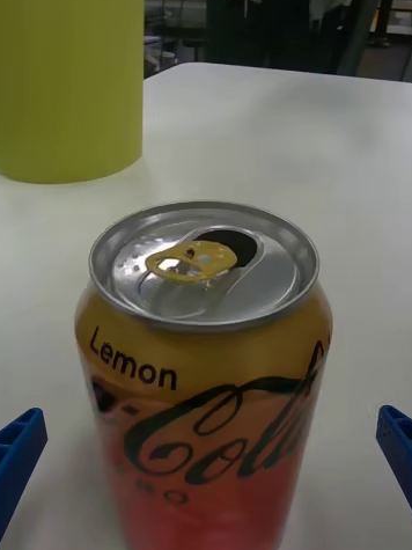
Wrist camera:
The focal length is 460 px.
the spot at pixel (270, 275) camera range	10.4 cm
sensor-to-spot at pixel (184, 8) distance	227.5 cm
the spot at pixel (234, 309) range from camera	9.4 cm
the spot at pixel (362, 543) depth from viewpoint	16.8 cm
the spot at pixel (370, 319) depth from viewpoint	27.8 cm
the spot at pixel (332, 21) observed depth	143.9 cm
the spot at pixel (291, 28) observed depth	148.8 cm
